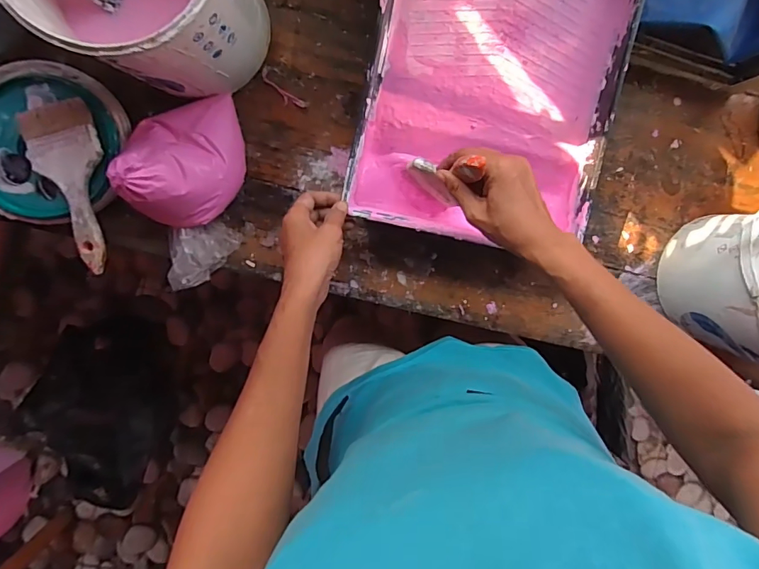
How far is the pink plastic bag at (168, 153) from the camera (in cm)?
50.6
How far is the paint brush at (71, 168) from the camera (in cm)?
49.1
